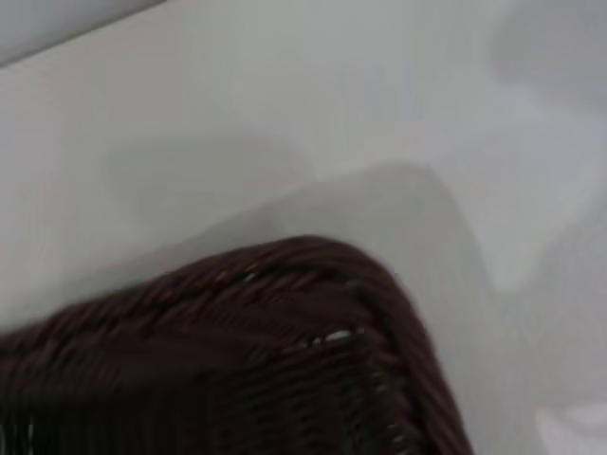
<question>How far does the camera sit from the bare table near [285, 95]? Reply in plain English.</question>
<answer>Roughly 13.5 inches.</answer>
<question>The surface at [329, 195] vs the surface at [546, 412], which is nearer the lens? Reply in plain English.</question>
<answer>The surface at [546, 412] is nearer.</answer>
<question>distance from camera to the surface at [230, 81]? Reply in plain English.</question>
<answer>Depth: 14.0 inches.</answer>
<question>depth from camera for the surface at [368, 230]
Reply in plain English.</question>
<answer>Close to 12.5 inches.</answer>
<question>What distance is the surface at [134, 90] from the camera at? Reply in plain English.</question>
<answer>14.7 inches, roughly.</answer>
<question>What's the depth of the surface at [478, 360] in this frame? Reply in plain English.</question>
<answer>The depth is 11.5 inches.</answer>
